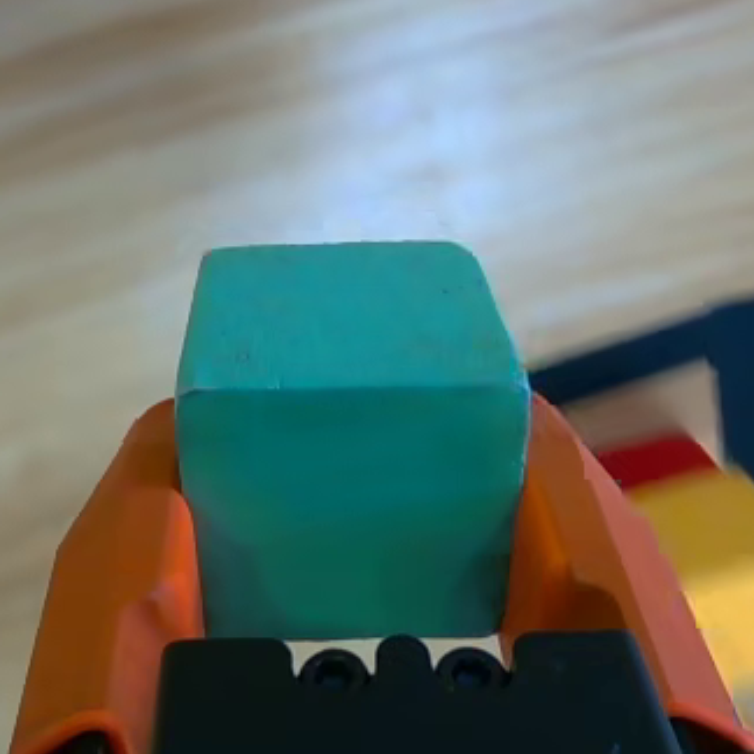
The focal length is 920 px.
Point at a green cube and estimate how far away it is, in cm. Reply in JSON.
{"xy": [345, 431], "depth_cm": 10.9}
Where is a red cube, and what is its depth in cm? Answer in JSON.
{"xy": [655, 459], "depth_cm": 28.4}
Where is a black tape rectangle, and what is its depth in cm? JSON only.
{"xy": [694, 347], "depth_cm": 28.0}
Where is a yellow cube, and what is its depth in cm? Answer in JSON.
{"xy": [734, 575], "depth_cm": 22.3}
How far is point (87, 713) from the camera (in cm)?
8.5
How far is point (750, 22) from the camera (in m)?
0.237
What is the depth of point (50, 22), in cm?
22.5
